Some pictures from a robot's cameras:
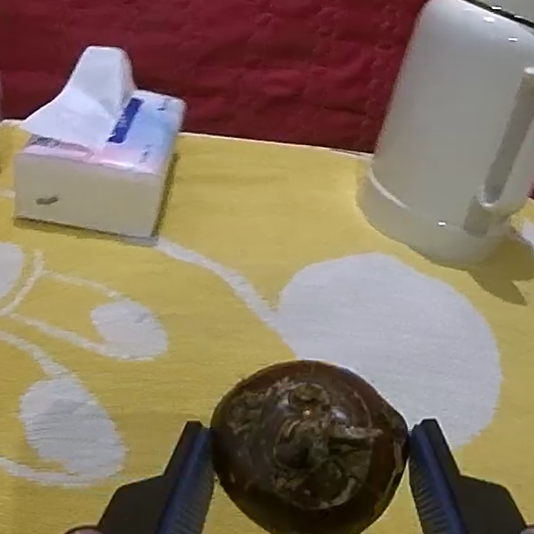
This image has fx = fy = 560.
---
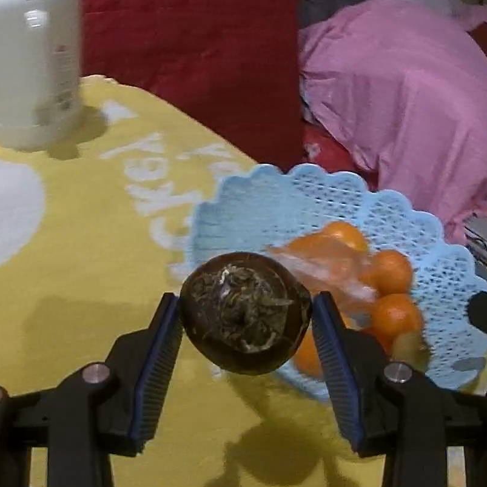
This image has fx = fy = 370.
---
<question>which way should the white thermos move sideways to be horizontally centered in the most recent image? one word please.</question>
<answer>Right.</answer>
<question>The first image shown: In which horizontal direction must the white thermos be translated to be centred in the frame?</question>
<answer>Left.</answer>
